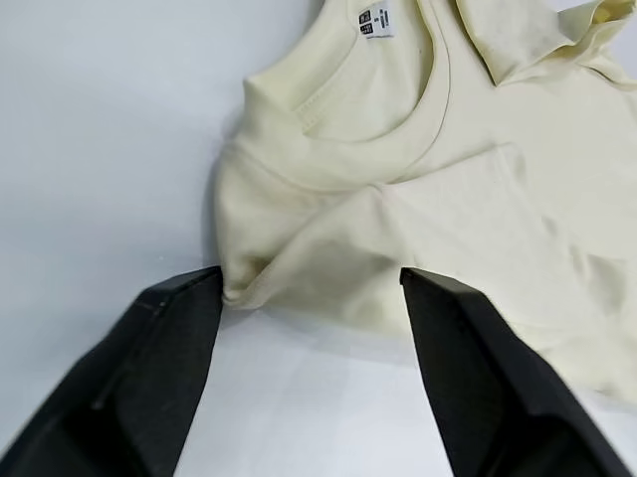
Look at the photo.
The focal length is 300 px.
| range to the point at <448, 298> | 7.0 centimeters |
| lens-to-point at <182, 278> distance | 7.7 centimeters |
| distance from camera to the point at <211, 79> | 10.7 centimeters |
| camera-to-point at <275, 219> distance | 9.8 centimeters |
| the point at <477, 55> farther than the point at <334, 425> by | 5.3 centimeters |
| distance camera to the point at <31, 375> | 7.8 centimeters |
